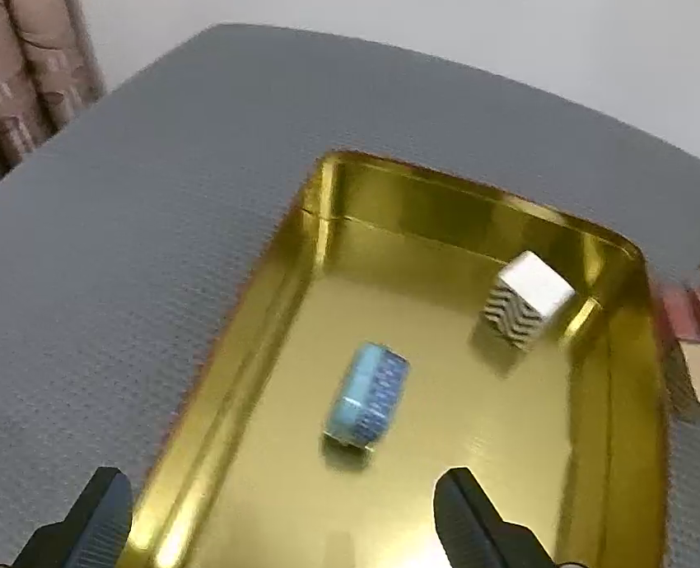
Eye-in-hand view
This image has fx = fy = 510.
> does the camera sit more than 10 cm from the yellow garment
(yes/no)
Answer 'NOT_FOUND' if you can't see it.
NOT_FOUND
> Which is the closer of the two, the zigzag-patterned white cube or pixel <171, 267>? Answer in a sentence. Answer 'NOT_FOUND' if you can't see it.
In the depth comparison of the zigzag-patterned white cube and pixel <171, 267>, the closer one is the zigzag-patterned white cube.
